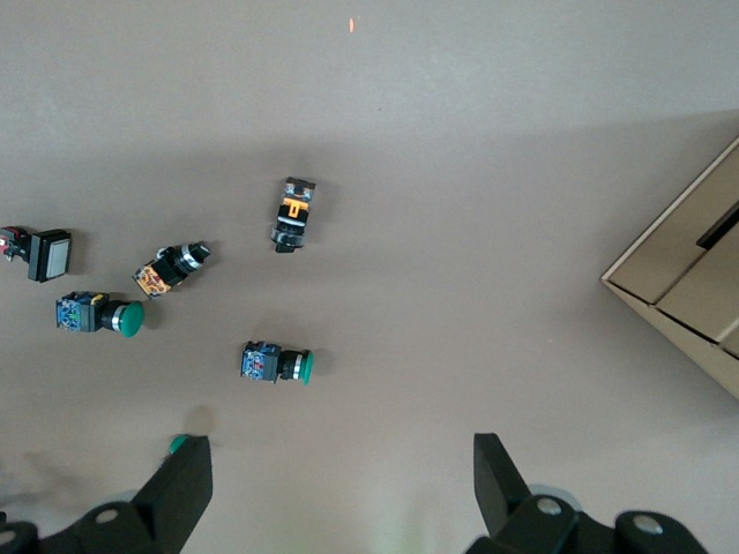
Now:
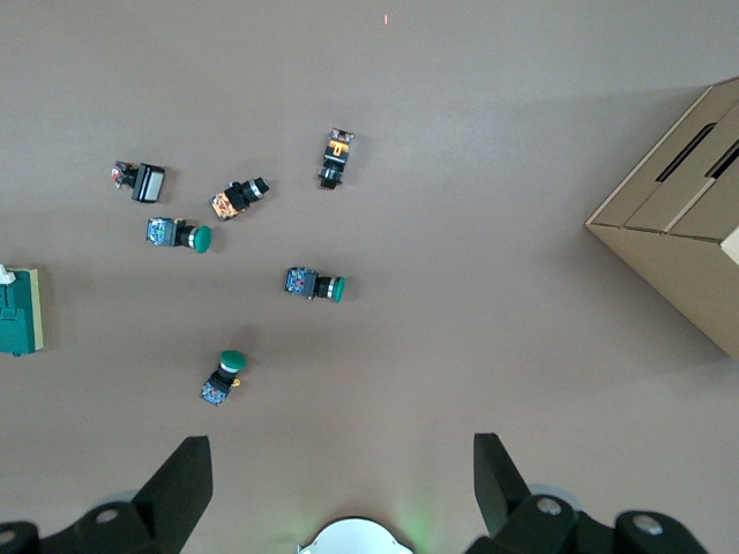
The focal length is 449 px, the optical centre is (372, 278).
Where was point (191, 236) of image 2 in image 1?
[115, 318]
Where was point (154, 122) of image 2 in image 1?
[45, 173]
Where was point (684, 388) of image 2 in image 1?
[697, 442]
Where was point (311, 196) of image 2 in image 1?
[264, 259]
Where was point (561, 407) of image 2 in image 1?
[563, 469]
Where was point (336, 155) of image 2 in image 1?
[293, 216]
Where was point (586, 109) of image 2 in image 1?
[610, 139]
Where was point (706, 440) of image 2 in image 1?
[715, 490]
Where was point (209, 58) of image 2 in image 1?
[109, 83]
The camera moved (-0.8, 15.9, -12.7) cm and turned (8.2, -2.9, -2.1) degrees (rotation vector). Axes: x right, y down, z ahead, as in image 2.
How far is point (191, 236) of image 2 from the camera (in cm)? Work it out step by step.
Match in image 1: (115, 318)
Lens distortion: small
With the camera's turn undone = (115, 318) rotated by (-8.2, 2.9, 2.1) degrees = (137, 373)
Shift in y = 373 - 236 = 137 px
Pixels from centre = 373 - 278 = 95 px
Depth = (focal length * move down - pixels from centre * move ahead) / shift = (449 * 15.9 - 95 * (-12.7)) / 137 = (7139.1 - (-1206.5)) / 137 = 8345.6 / 137 = 60.9 cm
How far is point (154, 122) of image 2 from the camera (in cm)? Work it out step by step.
Match in image 1: (45, 173)
Lens distortion: small
With the camera's turn undone = (45, 173) rotated by (-8.2, 2.9, 2.1) degrees = (88, 231)
Shift in y = 231 - 122 = 109 px
Pixels from centre = 231 - 278 = -47 px
Depth = (focal length * move down - pixels from centre * move ahead) / shift = (449 * 15.9 - (-47) * (-12.7)) / 109 = (7139.1 - 596.9) / 109 = 6542.2 / 109 = 60.0 cm
